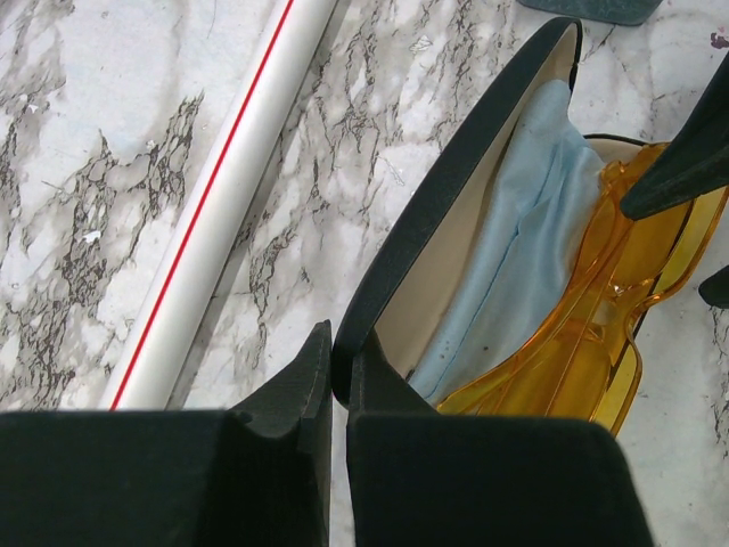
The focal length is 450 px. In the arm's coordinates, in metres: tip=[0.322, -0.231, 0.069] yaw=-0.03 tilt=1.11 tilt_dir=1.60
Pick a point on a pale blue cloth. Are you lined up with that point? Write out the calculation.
Pale blue cloth: pixel (545, 194)
Going straight down, the gripper lands at: (368, 348)
Gap right in the image ≈ 0.076 m
Gap up in the image ≈ 0.059 m
Image right, in the arm's axes = (cos(yaw), sin(yaw)) = (cos(-0.03), sin(-0.03)) = (1.000, -0.030)
Image up, in the arm's axes = (-sin(yaw), cos(yaw)) = (0.030, 1.000)
Move = gap right · image right + gap up · image up = 0.076 · (1.000, -0.030) + 0.059 · (0.030, 1.000) = (0.078, 0.057) m
Goal = tip + move = (0.322, -0.231) + (0.078, 0.057) = (0.400, -0.174) m
Length of the move = √(0.078² + 0.057²) = 0.097 m
Lined up (within 0.02 m)? 0.097 ≥ 0.02, so no
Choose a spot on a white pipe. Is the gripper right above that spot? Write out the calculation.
White pipe: pixel (157, 344)
Going straight down, the gripper lands at: (368, 348)
Gap right in the image ≈ -0.083 m
Gap up in the image ≈ 0.001 m
Image right, in the arm's axes = (cos(yaw), sin(yaw)) = (cos(-0.03), sin(-0.03)) = (1.000, -0.030)
Image up, in the arm's axes = (-sin(yaw), cos(yaw)) = (0.030, 1.000)
Move = gap right · image right + gap up · image up = -0.083 · (1.000, -0.030) + 0.001 · (0.030, 1.000) = (-0.083, 0.003) m
Goal = tip + move = (0.322, -0.231) + (-0.083, 0.003) = (0.239, -0.228) m
Length of the move = √((-0.083)² + 0.003²) = 0.083 m
Lined up (within 0.02 m)? 0.083 ≥ 0.02, so no
